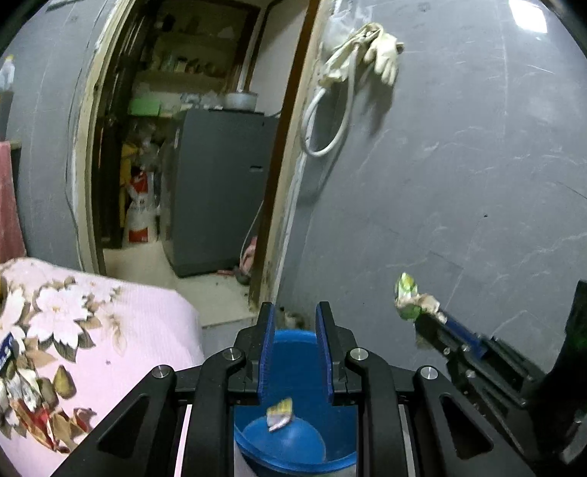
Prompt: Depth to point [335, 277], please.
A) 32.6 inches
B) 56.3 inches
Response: A) 32.6 inches

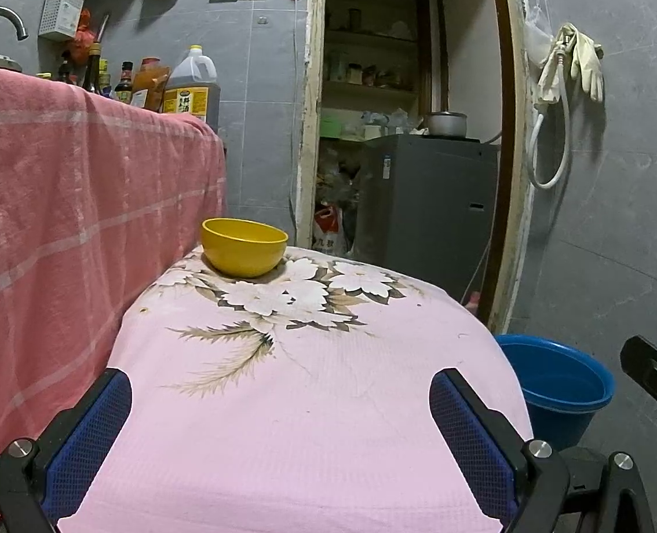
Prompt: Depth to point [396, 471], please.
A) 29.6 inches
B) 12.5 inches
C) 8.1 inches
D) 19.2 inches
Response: C) 8.1 inches

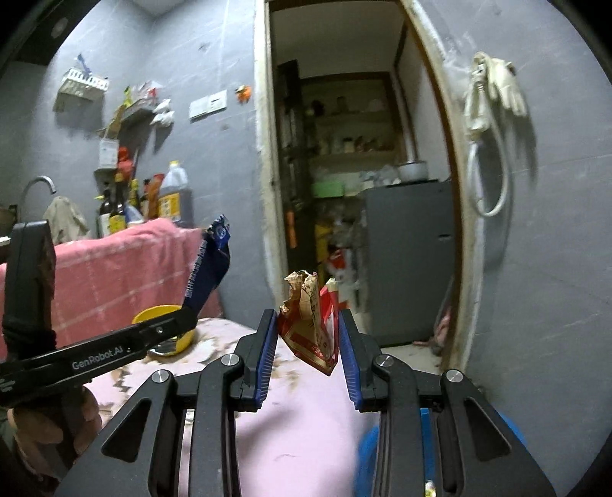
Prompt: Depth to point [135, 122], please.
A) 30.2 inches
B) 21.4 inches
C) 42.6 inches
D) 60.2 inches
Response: A) 30.2 inches

